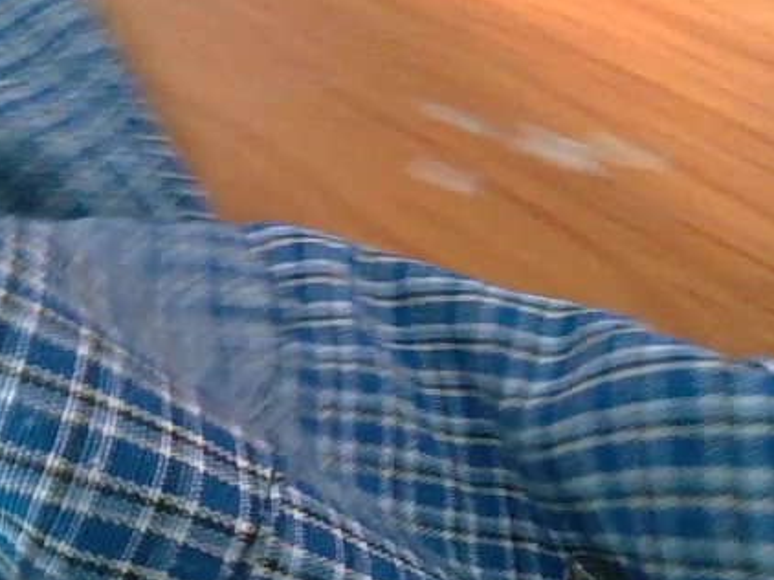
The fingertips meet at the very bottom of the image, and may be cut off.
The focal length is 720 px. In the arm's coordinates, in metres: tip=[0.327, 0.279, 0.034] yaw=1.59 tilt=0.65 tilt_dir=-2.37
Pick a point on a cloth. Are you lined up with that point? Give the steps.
Cloth: at (279, 474)
Where the gripper would land if lowered straight down: (304, 578)
Offset right in the picture ≈ 0.003 m
Offset up in the picture ≈ 0.017 m
Picture right, in the arm's axes = (cos(yaw), sin(yaw)) = (cos(1.59), sin(1.59)) = (-0.019, 1.000)
Picture up, in the arm's axes = (-sin(yaw), cos(yaw)) = (-1.000, -0.019)
Move = offset right × picture right + offset up × picture up = 0.003 × (-0.019, 1.000) + 0.017 × (-1.000, -0.019) = (-0.017, 0.003) m
Target = tip + move = (0.327, 0.279) + (-0.017, 0.003) = (0.310, 0.282) m
Distance to move = √((-0.017)² + 0.003²) = 0.017 m
Lined up (within 0.02 m)? 0.017 < 0.02, so yes
